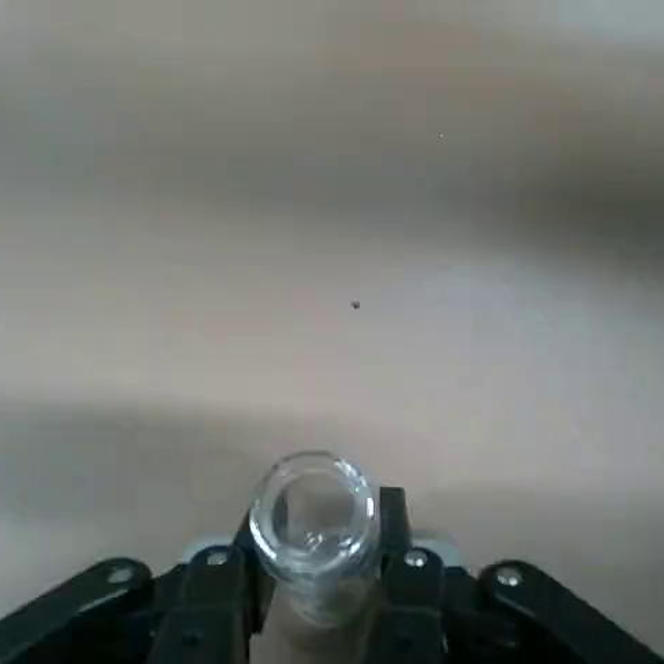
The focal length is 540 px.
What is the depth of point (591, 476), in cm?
18.4
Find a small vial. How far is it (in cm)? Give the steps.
Location: (314, 505)
Opposite edges: (255, 540), (378, 540)
Size in pixels = 378 − 255 = 123 px
Actual size ≈ 2.7 cm
Depth = focal length × actual size / size in pixels = 540 × 2.7 / 123 = 11.9 cm
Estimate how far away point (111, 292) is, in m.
0.215
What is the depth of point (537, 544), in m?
0.170
